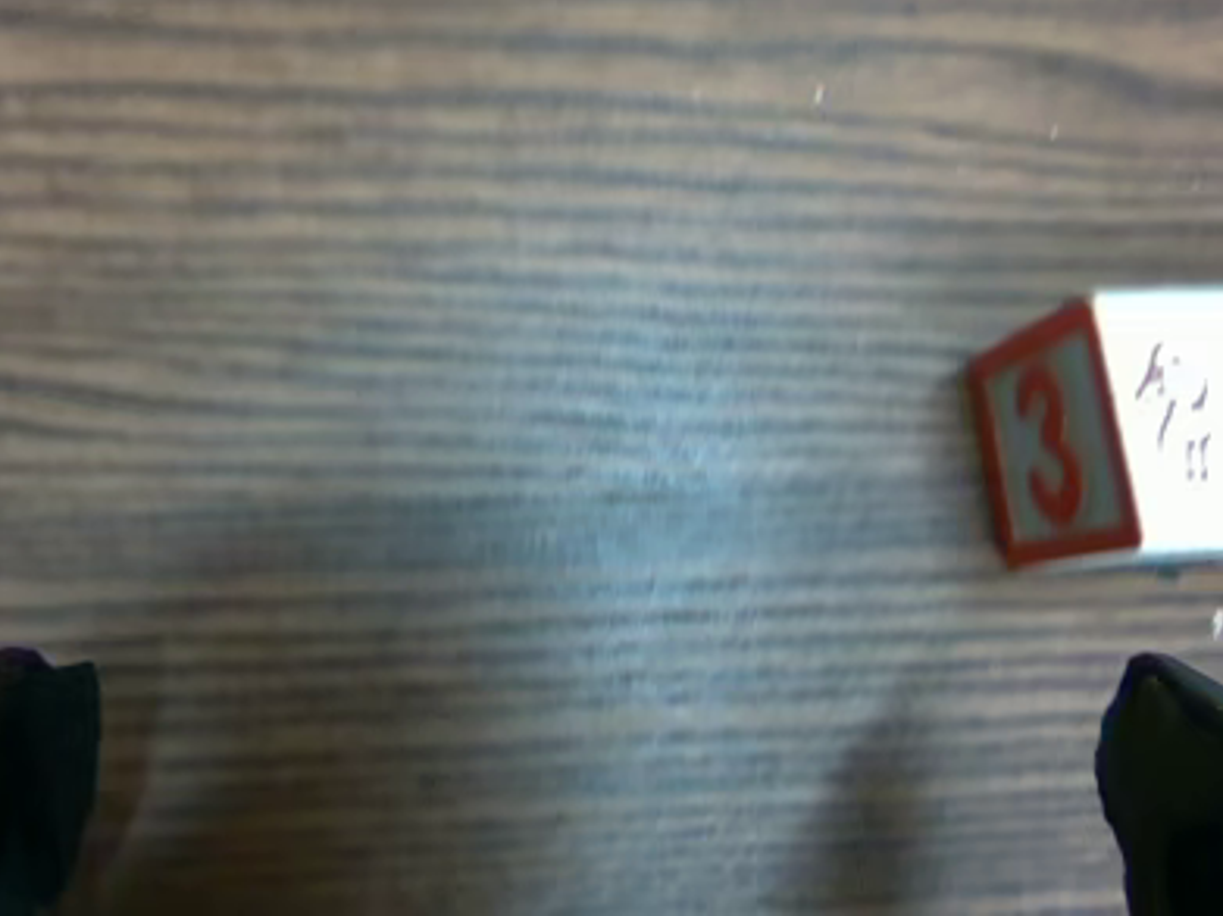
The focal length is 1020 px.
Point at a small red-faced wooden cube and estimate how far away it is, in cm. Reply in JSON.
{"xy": [1171, 426], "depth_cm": 11.2}
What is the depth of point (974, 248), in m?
0.149
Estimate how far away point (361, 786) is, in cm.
12.0
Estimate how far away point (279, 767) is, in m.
0.120
